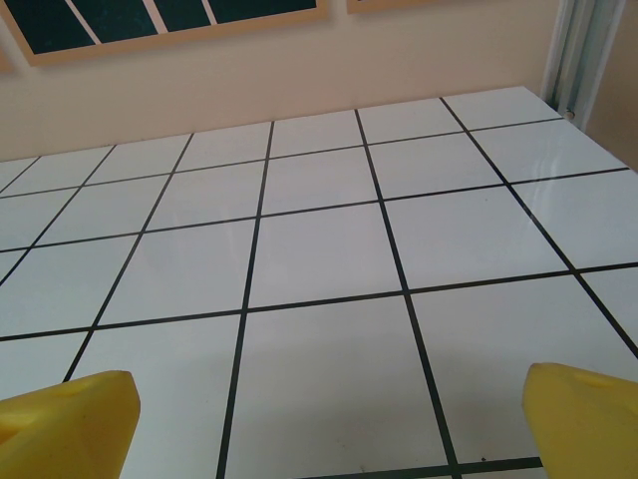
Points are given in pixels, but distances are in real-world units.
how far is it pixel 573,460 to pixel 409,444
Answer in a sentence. It comes to 106 millimetres.
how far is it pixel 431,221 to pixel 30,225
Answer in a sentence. It comes to 360 millimetres.
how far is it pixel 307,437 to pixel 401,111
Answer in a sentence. It comes to 372 millimetres.
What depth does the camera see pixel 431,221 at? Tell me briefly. 288 millimetres.
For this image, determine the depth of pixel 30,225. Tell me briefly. About 364 millimetres.
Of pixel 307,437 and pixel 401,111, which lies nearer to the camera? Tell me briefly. Pixel 307,437, it seems.
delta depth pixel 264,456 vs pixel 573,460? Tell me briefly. 100 millimetres.
